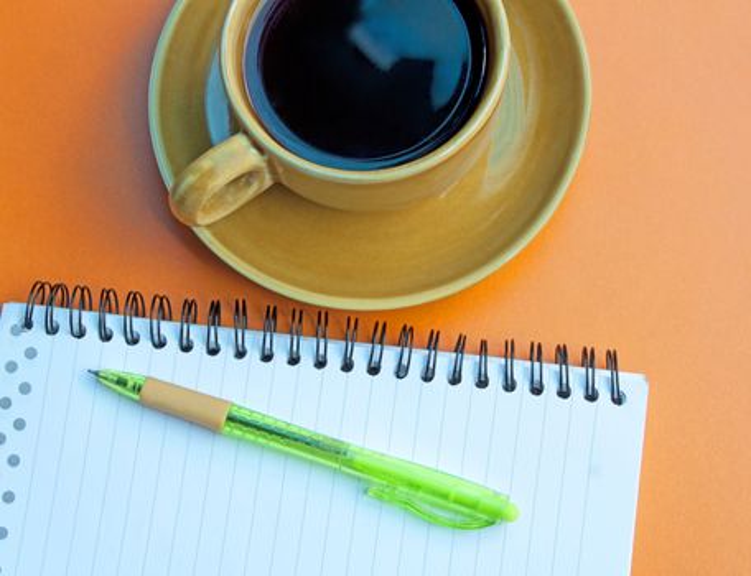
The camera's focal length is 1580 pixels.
Give me the longest visible dimension of the pen clip at (429, 509). Roughly is fine. Spell it out.

Four centimetres

Next: overall length of the metal spiral binding at (321, 334). Roughly is fine. Spell it out.

Nineteen centimetres

What is the Euclidean distance between the metal spiral binding at (321, 334) and the cup handle at (219, 181)? Roughly is fine. Spell it out.

Seven centimetres

What length does the green ballpoint pen at (330, 453) have? Roughly is fine. Spell it out.

Fourteen centimetres

